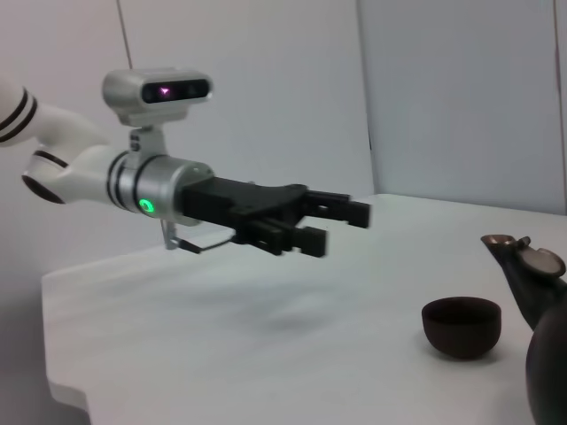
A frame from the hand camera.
Find the distance between the spot at pixel (353, 190) and the camera.
Answer:
99.8 cm.
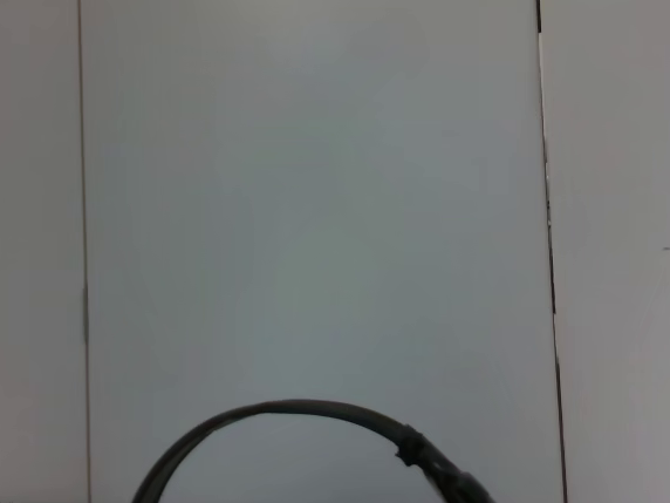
Find the distance between the spot at pixel (571, 216) and the camera.
Answer:
51.9 cm.
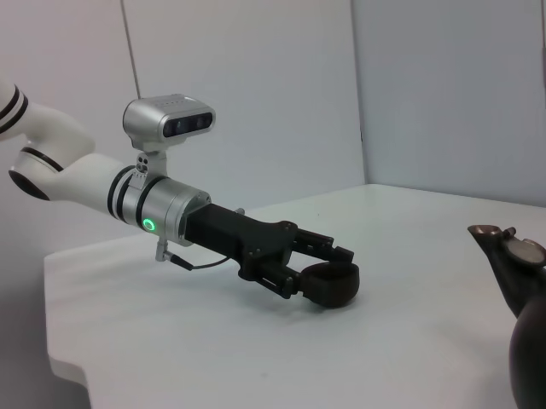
Find the distance between the spot at pixel (139, 186) and the camera.
Answer:
49.2 cm.
